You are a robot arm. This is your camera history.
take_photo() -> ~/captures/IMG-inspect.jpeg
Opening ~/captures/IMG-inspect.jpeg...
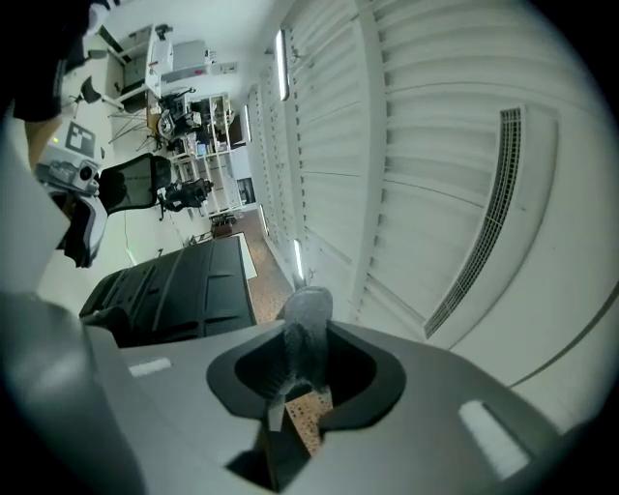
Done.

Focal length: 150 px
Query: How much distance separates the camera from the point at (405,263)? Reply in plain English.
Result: The point at (405,263) appears at a camera distance of 1172 mm.
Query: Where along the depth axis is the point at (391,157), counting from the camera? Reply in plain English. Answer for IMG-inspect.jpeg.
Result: The point at (391,157) lies at roughly 1013 mm from the camera.
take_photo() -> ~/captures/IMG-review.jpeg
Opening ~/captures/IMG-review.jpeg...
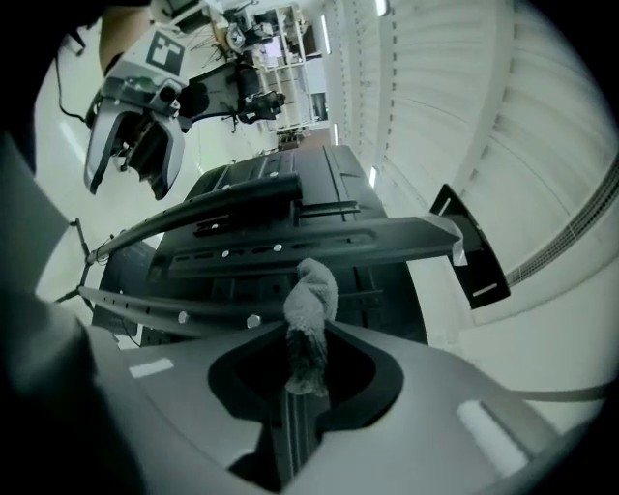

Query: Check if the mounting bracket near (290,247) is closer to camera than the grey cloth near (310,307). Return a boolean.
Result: False
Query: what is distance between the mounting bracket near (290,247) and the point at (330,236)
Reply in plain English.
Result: Taking depth into account, the mounting bracket near (290,247) and the point at (330,236) are 59 mm apart.
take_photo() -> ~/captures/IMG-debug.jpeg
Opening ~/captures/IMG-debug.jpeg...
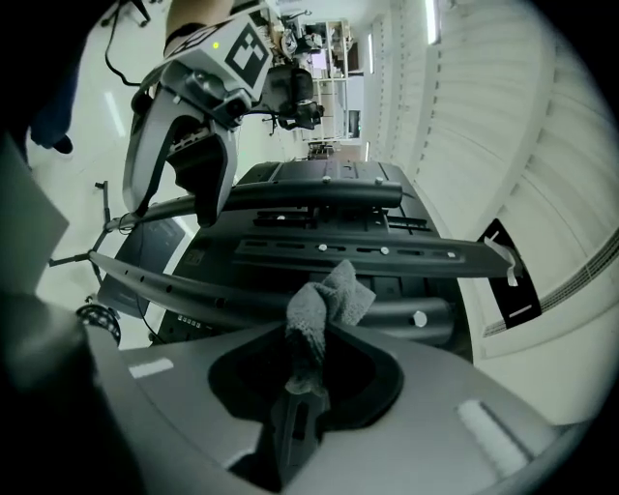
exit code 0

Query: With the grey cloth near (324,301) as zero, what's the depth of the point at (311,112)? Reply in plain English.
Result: Relative to the camera, the point at (311,112) is deeper than the grey cloth near (324,301) by 2140 mm.
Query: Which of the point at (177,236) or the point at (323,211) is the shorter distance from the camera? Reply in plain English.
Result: Of the point at (323,211) and the point at (177,236), the one nearer the lens is the point at (323,211).
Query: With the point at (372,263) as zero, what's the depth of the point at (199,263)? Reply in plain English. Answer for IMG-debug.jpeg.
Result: Behind the point at (372,263), at a greater camera distance, sits the point at (199,263), by 101 mm.
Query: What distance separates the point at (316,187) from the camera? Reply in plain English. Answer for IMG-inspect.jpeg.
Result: The distance from the camera to the point at (316,187) is 2218 mm.
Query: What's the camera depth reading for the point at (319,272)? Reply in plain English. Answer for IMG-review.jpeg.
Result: Along the camera's viewing axis, the point at (319,272) is 123 mm out.
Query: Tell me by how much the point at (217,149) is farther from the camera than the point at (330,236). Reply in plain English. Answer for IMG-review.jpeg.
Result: Behind the point at (330,236), at a greater camera distance, sits the point at (217,149), by 1784 mm.
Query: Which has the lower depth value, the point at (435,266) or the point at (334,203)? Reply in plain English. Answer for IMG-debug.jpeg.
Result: Of the point at (435,266) and the point at (334,203), the camera is closer to the point at (435,266).
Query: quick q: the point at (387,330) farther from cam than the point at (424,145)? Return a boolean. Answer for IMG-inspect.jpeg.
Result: True
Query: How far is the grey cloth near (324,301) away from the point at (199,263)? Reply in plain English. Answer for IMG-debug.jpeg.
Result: Between the grey cloth near (324,301) and the point at (199,263), the distance is 324 mm.
